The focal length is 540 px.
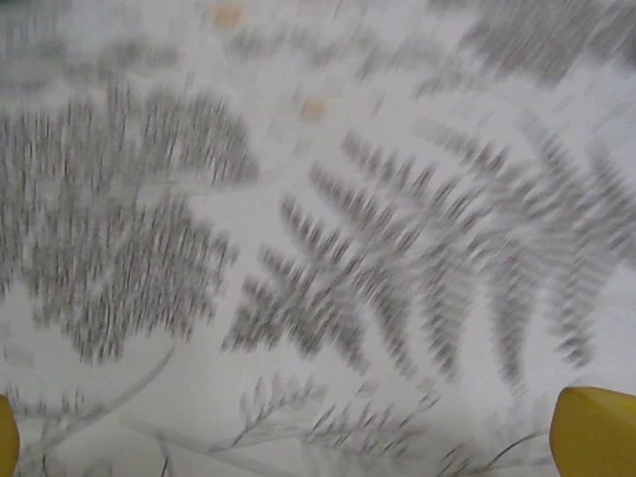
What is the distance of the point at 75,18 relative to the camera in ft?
0.714

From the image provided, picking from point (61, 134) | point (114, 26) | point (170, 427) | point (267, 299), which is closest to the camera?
point (170, 427)

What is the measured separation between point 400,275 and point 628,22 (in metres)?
0.192

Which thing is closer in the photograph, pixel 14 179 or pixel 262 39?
pixel 14 179

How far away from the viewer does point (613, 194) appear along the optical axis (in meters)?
0.201

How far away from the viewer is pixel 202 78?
8.17 inches

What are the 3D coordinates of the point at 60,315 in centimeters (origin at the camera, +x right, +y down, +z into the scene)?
(-7.3, 2.2, 14.9)

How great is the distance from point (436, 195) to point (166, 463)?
0.394 ft

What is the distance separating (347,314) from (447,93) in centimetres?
10.9

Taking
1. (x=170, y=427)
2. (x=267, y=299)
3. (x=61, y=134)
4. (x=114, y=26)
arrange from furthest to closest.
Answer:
(x=114, y=26)
(x=61, y=134)
(x=267, y=299)
(x=170, y=427)

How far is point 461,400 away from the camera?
0.500 feet

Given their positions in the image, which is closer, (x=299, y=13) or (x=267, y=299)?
(x=267, y=299)

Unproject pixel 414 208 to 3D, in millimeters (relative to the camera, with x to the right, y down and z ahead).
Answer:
(32, -10, 186)

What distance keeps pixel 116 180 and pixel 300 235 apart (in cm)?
6.5

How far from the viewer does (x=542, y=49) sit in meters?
0.244

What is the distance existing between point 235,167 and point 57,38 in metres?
0.100

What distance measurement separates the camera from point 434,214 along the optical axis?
186 mm

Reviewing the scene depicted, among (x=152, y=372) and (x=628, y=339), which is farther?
(x=628, y=339)

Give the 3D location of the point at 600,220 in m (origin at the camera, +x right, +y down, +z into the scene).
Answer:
(0.098, -0.006, 0.193)

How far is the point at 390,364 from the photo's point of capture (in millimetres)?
155

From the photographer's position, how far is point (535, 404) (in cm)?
15.5

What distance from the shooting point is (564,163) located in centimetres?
20.6

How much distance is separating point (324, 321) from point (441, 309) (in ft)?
0.119
